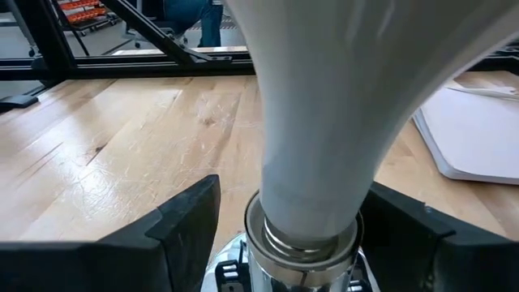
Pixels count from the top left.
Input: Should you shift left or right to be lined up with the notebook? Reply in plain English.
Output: Right!
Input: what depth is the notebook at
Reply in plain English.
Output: 27.8 cm from the camera.
